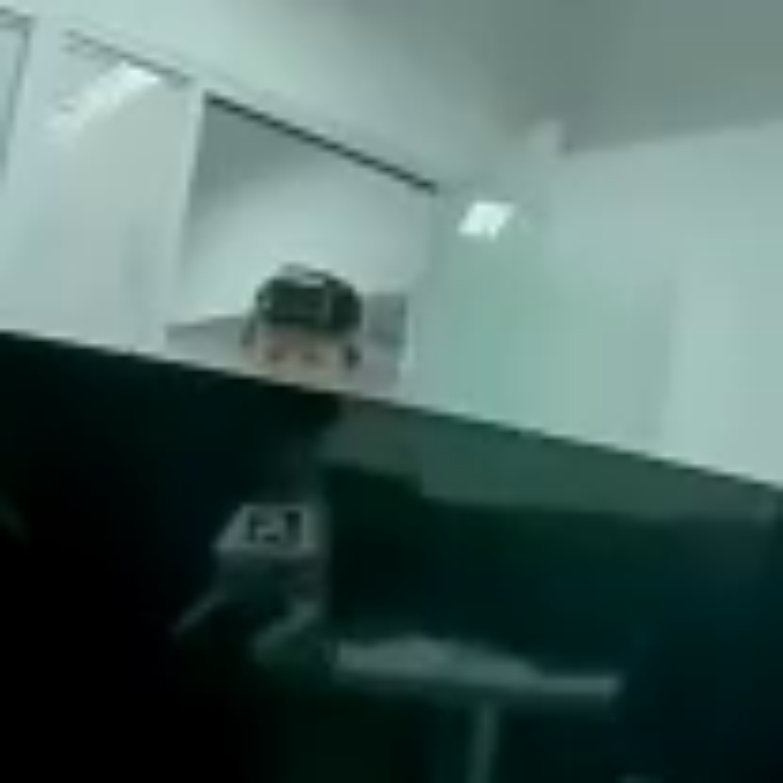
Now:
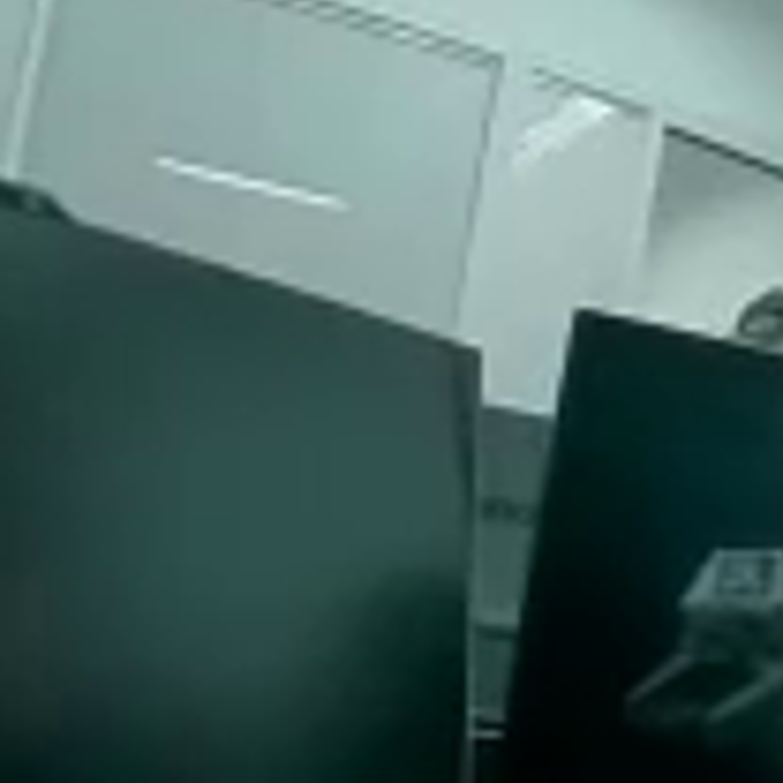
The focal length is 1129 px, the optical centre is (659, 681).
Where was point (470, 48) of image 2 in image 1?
[2, 11]
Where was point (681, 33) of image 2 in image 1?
[225, 2]
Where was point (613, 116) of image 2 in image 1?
[154, 84]
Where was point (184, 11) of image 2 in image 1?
out of view
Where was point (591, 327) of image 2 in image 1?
out of view
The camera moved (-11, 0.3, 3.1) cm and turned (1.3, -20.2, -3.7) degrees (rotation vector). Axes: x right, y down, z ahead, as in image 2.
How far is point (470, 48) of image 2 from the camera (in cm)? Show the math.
Same point in image 1: (2, 11)
Lens distortion: too large to triangulate
Depth by eye ≈ 285.1 cm
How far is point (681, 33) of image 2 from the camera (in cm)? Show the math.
Same point in image 1: (225, 2)
Lens distortion: too large to triangulate
Depth by eye ≈ 313.6 cm
